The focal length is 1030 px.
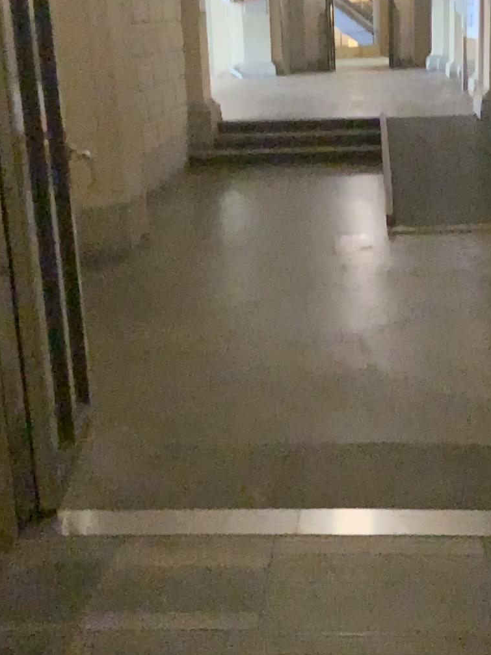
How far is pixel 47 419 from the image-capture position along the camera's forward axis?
328 centimetres

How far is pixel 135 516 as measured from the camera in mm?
3207

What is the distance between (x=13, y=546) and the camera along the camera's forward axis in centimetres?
308

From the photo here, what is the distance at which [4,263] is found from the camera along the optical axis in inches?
122

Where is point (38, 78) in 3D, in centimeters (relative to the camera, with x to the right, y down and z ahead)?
(-66, -79, 328)

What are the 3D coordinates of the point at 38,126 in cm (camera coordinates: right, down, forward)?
(-66, -64, 332)

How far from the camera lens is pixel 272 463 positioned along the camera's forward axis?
3509 mm

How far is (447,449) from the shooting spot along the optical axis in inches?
140

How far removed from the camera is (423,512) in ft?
10.2

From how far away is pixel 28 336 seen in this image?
125 inches

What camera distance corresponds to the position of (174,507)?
10.7ft
